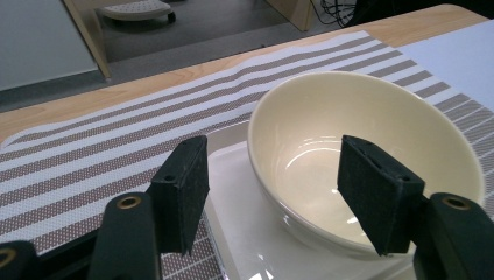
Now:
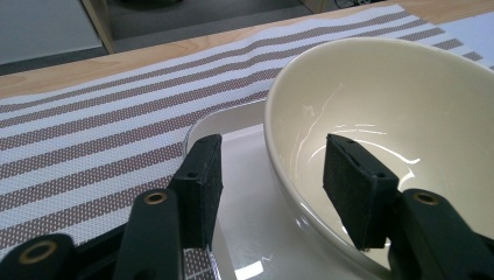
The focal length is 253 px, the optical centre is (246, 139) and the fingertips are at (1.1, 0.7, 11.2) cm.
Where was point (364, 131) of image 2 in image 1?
[330, 142]
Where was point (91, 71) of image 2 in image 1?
[102, 100]
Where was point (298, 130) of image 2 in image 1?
[276, 143]
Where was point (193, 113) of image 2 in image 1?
[189, 135]
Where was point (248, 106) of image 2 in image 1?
[236, 126]
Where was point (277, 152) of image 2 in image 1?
[258, 163]
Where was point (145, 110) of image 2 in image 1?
[148, 133]
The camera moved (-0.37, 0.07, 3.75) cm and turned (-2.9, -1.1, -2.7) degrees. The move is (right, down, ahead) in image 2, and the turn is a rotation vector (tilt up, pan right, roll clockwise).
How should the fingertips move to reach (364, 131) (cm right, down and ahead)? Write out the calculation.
In image 1: (330, 142)
Lens distortion: small
Corrected for the turn = (330, 142) rotated by (2.9, 1.1, 2.7) degrees = (336, 133)
Shift in x = 336 - 364 = -28 px
Pixels from centre = 336 - 246 = 90 px
Depth = (focal length · move right - pixels from centre · move ahead) / shift = (253 · (-0.37) - 90 · 3.75) / (-28) = (-93.61 - 337.5) / (-28) = -431.11 / (-28) = 15.4 cm
Right of the camera = (x - centre x) · depth / focal length = (364 - 246) · 15.4 / 253 = 7.2 cm
Down from the camera = (y - centre y) · depth / focal length = (131 - 139) · 15.4 / 253 = -0.5 cm
Offset = (right, down, depth) - fingertips = (7.2, -0.5, 15.4) - (1.1, 0.7, 11.2) = (6.1, -1.2, 4.2) cm
Would closing now pinch that exact spot? no
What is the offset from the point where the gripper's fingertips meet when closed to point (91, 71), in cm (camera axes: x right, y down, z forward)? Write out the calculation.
In image 1: (102, 100)
Lens distortion: small
Corrected for the turn = (102, 100) rotated by (2.9, 1.1, 2.7) degrees = (109, 81)
Shift in x = 109 - 91 = 18 px
Pixels from centre = 109 - 246 = -137 px
Depth = (focal length · move right - pixels from centre · move ahead) / shift = (253 · (-0.37) - (-137) · 3.75) / 18 = (-93.61 - (-513.75)) / 18 = 420.14 / 18 = 23.3 cm
Right of the camera = (x - centre x) · depth / focal length = (91 - 246) · 23.3 / 253 = -14.3 cm
Down from the camera = (y - centre y) · depth / focal length = (71 - 139) · 23.3 / 253 = -6.3 cm
Offset = (right, down, depth) - fingertips = (-14.3, -6.3, 23.3) - (1.1, 0.7, 11.2) = (-15.4, -7.0, 12.1) cm
Would closing now pinch that exact spot? no
